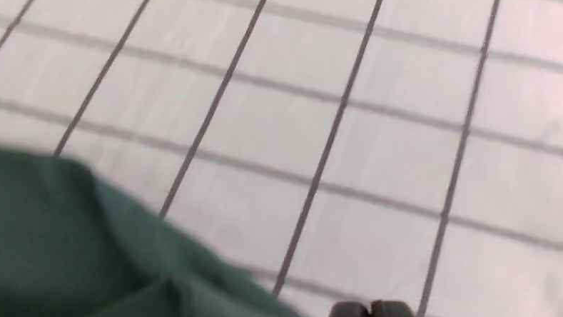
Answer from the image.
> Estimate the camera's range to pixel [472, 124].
Roughly 33.2 cm.
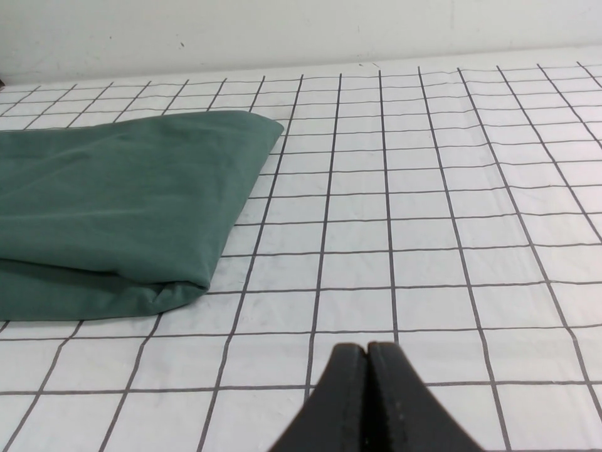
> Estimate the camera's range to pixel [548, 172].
Roughly 45.2 cm.
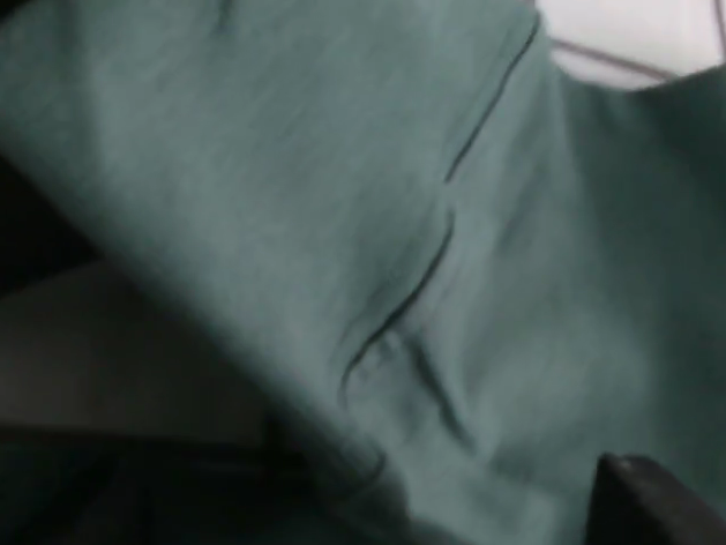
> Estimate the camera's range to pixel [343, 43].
Roughly 12.2 cm.
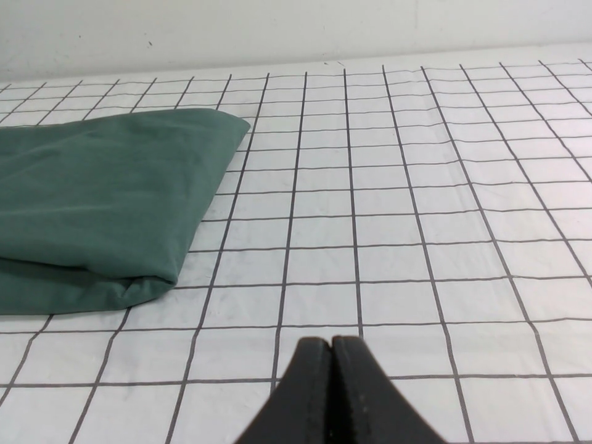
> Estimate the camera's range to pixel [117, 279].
Roughly 35.7 cm.
